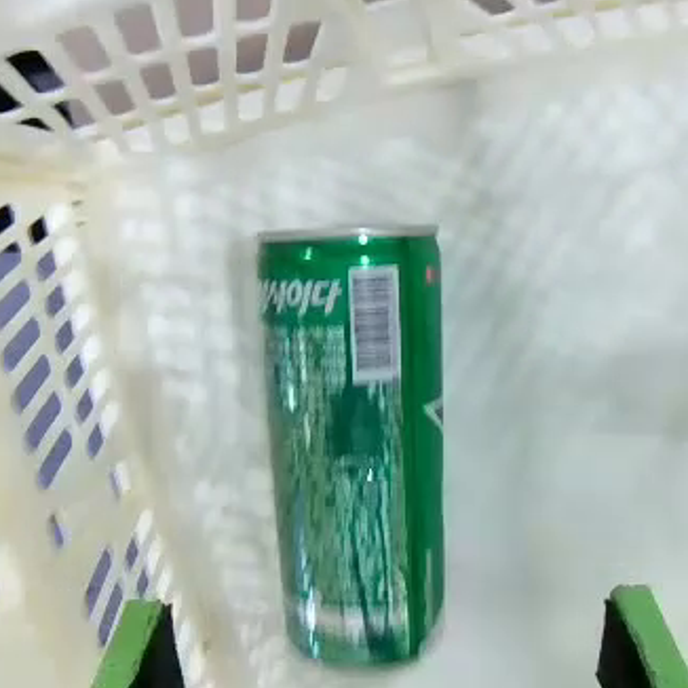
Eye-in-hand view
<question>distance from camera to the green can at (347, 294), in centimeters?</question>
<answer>About 18.9 centimeters from the camera.</answer>
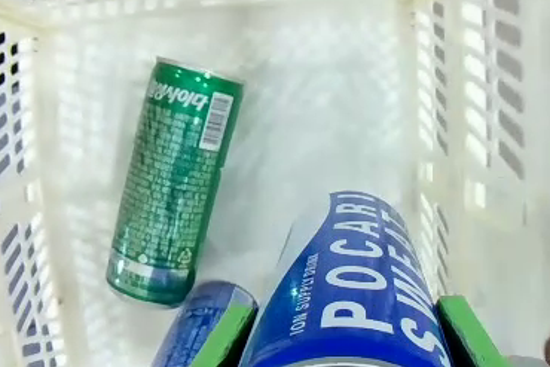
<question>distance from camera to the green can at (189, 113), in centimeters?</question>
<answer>About 26.3 centimeters from the camera.</answer>
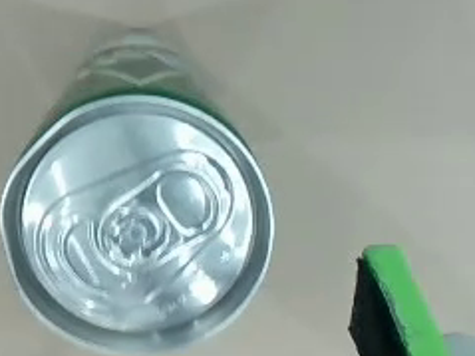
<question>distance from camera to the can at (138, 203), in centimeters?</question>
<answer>About 13.3 centimeters from the camera.</answer>
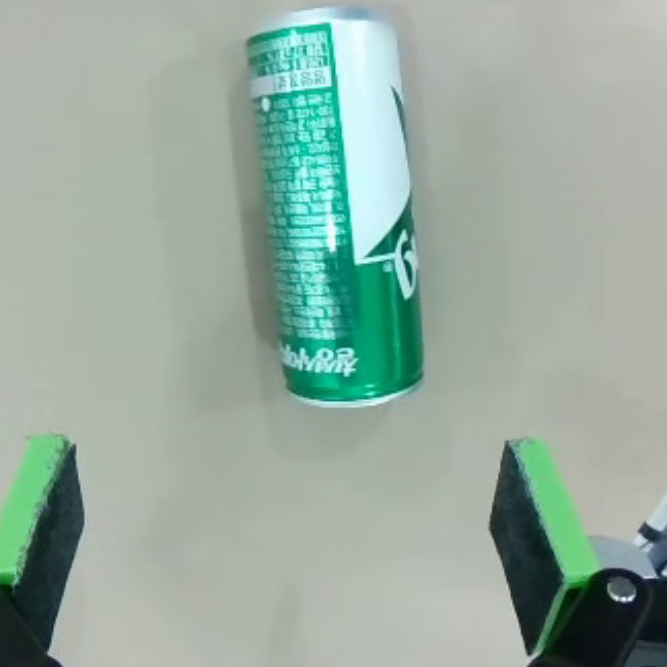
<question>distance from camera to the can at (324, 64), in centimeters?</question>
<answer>About 22.7 centimeters from the camera.</answer>
